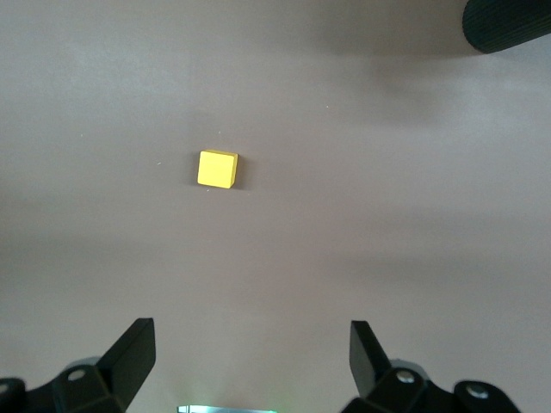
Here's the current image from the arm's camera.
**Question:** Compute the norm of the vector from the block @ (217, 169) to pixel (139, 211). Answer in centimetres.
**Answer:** About 17.2 cm.

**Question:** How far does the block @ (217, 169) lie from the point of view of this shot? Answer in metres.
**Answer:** About 0.494 m.

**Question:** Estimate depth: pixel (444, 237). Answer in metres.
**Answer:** About 0.562 m.

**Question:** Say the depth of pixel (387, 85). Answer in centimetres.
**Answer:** About 50.9 cm.

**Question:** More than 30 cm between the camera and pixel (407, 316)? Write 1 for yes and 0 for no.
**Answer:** 1

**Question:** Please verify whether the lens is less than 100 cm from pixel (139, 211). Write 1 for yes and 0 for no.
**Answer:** 1

